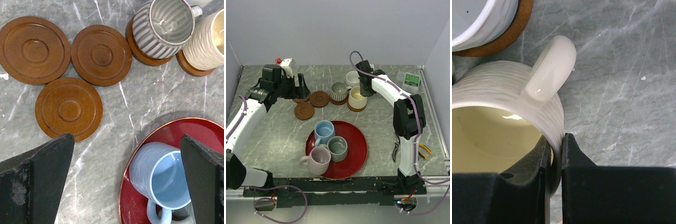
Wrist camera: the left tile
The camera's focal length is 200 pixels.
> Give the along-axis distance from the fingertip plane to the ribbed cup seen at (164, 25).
Around 0.285 m to go.
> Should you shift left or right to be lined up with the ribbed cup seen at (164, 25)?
Easy: right.
